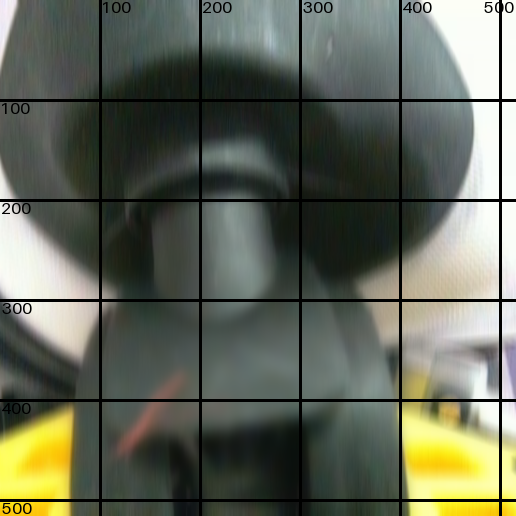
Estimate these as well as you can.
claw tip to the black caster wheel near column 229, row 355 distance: 4.3 cm
